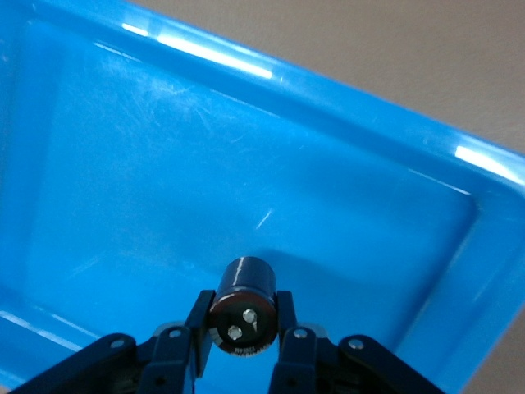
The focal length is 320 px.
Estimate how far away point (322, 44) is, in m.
0.169
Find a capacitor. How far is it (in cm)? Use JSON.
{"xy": [243, 297], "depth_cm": 13.5}
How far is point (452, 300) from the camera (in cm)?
18.0
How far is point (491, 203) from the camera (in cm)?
16.3
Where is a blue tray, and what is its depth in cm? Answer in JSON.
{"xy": [163, 163], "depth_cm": 19.8}
